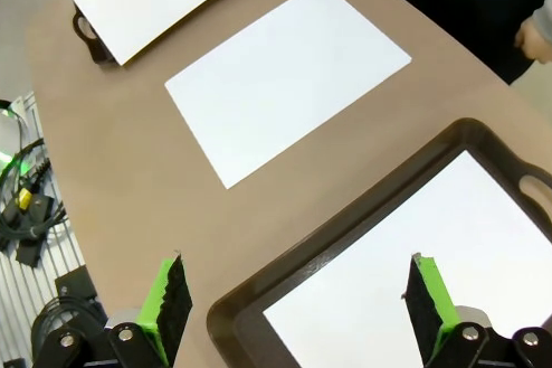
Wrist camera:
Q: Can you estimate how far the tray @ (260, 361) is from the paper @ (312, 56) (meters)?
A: 0.398 m.
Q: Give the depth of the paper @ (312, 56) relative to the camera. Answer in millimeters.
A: 554 mm.
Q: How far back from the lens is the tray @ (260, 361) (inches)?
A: 15.5 in.
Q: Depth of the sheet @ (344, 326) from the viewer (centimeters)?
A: 39.6 cm.
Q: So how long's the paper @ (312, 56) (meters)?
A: 0.294 m.
